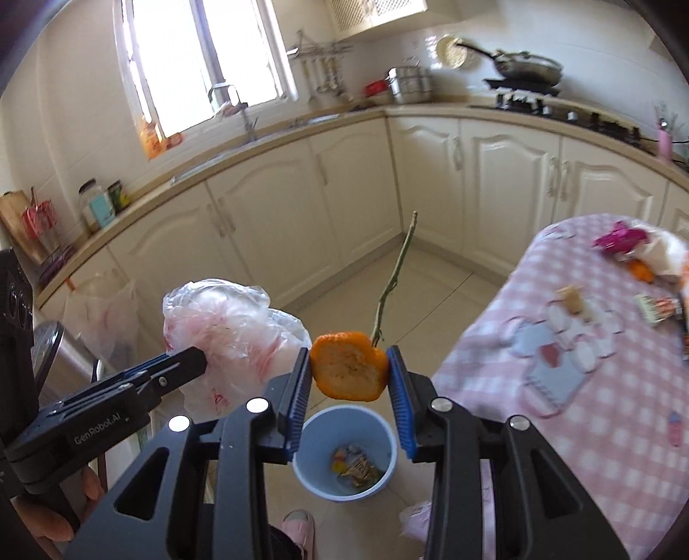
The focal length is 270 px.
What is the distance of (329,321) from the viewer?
1176mm

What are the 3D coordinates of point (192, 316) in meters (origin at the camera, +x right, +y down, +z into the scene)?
(-0.101, 0.018, 0.151)

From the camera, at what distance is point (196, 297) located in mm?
158

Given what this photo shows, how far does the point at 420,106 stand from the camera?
91.2cm

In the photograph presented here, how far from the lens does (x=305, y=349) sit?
0.114m

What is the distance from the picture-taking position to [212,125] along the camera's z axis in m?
1.127

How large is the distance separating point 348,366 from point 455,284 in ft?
3.921

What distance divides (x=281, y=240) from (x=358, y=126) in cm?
59.9

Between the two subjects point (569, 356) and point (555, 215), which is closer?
point (569, 356)

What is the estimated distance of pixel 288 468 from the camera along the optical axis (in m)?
0.702

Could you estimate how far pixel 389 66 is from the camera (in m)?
1.320

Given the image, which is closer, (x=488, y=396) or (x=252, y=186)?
(x=488, y=396)

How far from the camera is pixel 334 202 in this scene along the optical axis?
1116mm

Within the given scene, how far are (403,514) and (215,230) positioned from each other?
41.05 inches

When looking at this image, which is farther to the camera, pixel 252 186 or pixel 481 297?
pixel 481 297

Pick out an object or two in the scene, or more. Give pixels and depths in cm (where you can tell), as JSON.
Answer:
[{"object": "pink checked cloth", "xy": [603, 388]}, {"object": "magenta wrapper", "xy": [618, 235]}, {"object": "light blue trash bin", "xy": [345, 461], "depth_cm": 65.8}, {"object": "pink slipper", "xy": [297, 528]}, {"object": "orange peel", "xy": [349, 371], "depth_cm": 10.8}]

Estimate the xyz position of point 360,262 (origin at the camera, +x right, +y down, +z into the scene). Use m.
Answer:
(0.071, -0.135, 1.388)

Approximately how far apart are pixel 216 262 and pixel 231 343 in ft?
2.889
